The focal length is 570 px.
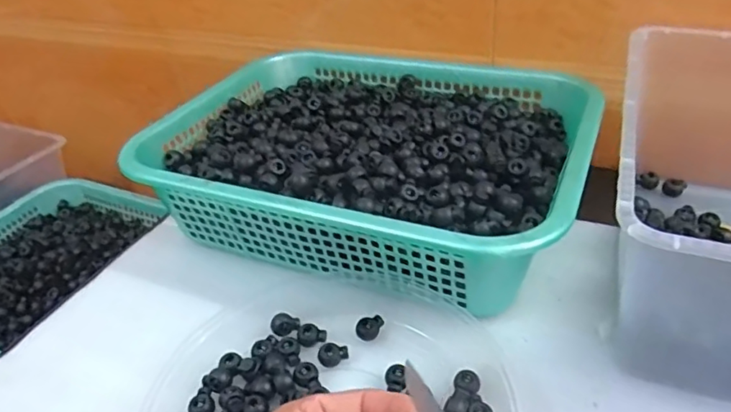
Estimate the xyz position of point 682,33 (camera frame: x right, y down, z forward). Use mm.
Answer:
(274, -149, 491)

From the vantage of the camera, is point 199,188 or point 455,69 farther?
point 455,69

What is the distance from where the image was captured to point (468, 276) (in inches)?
15.92

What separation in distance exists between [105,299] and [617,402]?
0.416 meters

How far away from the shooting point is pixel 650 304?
35.0 centimetres

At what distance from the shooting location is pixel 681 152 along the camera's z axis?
1.752 feet

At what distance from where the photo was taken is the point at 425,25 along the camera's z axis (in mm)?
613

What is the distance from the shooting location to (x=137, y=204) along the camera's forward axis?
868 mm

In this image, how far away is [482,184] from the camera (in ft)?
1.429

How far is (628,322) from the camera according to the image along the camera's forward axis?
36.4 cm

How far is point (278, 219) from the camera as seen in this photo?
0.447m

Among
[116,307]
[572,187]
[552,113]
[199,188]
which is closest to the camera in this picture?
[572,187]

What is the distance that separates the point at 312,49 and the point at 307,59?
0.056ft

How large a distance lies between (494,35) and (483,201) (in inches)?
9.60

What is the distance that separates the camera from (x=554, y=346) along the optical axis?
42.0cm

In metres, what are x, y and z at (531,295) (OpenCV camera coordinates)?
(0.133, 0.072, 0.456)

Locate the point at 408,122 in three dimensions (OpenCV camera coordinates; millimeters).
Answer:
(42, -82, 552)

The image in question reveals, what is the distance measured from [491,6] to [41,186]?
0.725 m

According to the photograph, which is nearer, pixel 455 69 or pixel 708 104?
pixel 708 104

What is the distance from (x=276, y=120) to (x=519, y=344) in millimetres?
328

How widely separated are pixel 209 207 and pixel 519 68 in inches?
13.58

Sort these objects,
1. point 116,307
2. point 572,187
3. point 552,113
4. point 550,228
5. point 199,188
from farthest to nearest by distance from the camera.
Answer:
point 552,113, point 116,307, point 199,188, point 572,187, point 550,228

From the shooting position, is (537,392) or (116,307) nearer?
(537,392)
